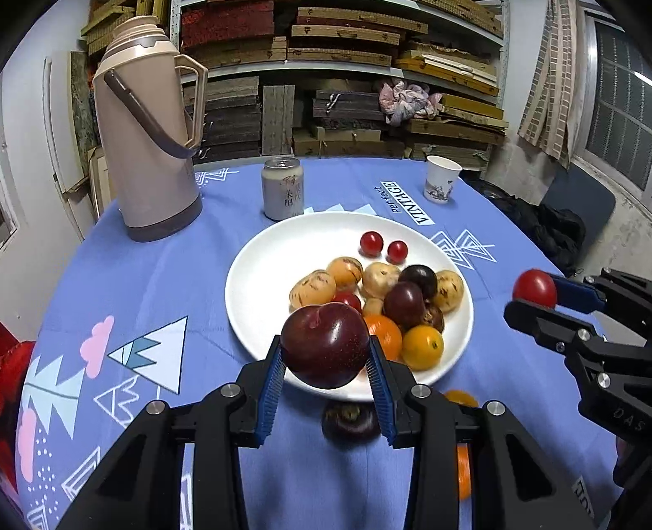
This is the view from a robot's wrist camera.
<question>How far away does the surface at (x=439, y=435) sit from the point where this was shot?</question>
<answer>0.055 m from the camera.</answer>
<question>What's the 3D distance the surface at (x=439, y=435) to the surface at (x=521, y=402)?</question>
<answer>The distance is about 0.228 m.</answer>
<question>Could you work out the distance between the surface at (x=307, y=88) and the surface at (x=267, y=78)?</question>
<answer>It's about 0.219 m.</answer>
